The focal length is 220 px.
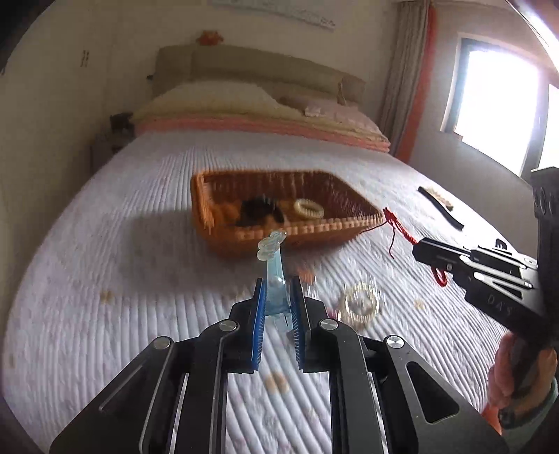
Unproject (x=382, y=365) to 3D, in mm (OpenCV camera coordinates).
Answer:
(37, 48, 60)

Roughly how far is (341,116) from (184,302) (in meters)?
1.46

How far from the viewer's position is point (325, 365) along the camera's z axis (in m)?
0.07

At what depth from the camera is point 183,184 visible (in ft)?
1.42

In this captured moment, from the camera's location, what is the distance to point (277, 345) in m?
0.19

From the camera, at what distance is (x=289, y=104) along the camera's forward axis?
4.226 ft

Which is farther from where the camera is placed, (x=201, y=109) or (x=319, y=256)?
(x=201, y=109)

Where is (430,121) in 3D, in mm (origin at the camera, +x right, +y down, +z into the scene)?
(1502, -1098, 1534)

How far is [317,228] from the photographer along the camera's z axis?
264 mm

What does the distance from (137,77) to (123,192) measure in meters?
1.67

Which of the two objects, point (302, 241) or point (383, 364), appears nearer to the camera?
point (383, 364)

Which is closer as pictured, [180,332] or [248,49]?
[180,332]

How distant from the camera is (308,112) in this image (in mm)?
1157

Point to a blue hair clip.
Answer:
[274,276]

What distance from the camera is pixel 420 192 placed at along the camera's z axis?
30.45 inches

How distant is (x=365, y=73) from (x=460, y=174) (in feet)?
4.58

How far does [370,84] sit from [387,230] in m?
2.22

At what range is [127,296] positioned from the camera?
0.19m
